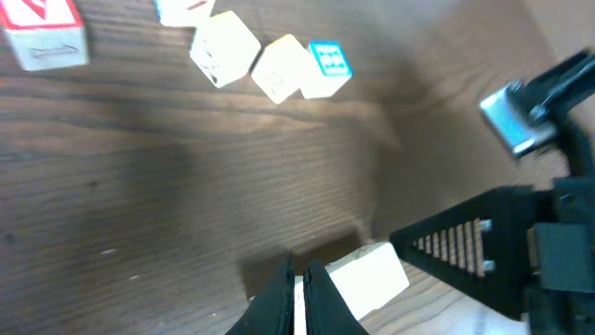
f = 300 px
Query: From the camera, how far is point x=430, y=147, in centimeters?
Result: 30.2 cm
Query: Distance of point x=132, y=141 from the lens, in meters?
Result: 0.170 m
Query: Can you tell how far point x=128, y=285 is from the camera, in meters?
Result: 0.146 m
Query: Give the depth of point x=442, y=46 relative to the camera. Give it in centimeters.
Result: 38.8 cm
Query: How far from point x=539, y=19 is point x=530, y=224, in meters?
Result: 0.720 m
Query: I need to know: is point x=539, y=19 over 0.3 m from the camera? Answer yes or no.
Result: yes
